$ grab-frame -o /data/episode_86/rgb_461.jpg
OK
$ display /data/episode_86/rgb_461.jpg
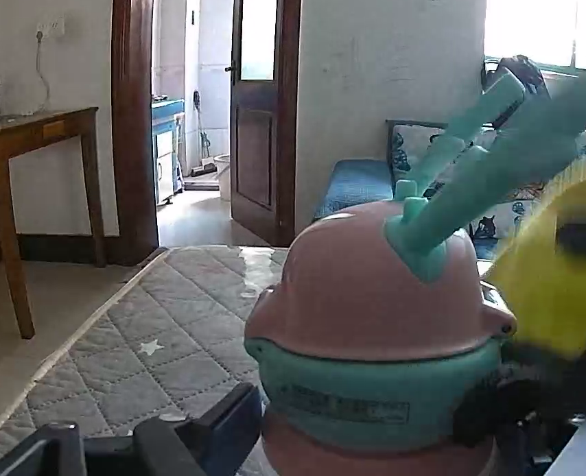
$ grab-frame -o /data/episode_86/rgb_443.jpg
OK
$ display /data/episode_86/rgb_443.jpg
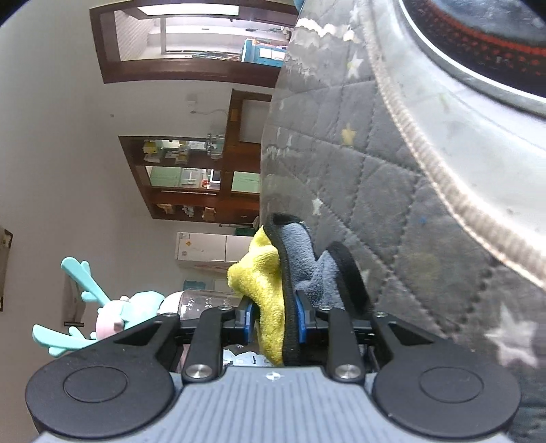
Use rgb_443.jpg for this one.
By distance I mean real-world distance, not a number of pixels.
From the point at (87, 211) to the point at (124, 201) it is 114 centimeters.
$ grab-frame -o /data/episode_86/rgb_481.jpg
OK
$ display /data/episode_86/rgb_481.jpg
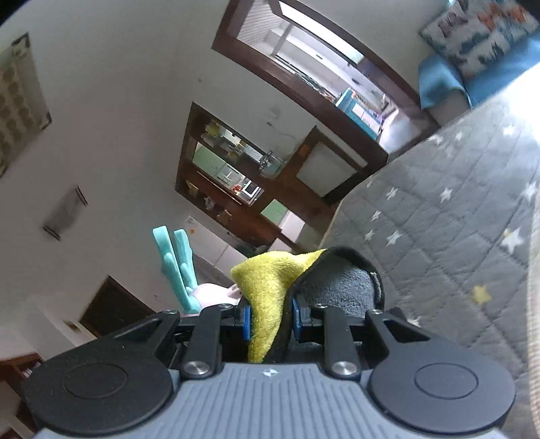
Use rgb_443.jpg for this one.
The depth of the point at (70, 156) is 218 centimeters.
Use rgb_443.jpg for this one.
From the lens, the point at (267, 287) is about 12 centimeters away.
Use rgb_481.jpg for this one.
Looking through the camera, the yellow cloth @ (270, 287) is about 12 centimeters away.
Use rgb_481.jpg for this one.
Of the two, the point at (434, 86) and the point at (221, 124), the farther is the point at (221, 124).
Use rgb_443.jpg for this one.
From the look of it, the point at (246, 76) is 201 centimeters from the camera.
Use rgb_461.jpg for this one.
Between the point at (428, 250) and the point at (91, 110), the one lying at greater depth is the point at (91, 110).
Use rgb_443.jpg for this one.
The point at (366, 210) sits 16 centimeters from the camera.
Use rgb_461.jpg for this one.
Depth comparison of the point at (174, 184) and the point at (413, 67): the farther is the point at (174, 184).
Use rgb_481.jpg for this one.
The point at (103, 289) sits 360 centimeters from the camera.
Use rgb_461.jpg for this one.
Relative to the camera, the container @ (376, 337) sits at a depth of 10 centimeters.
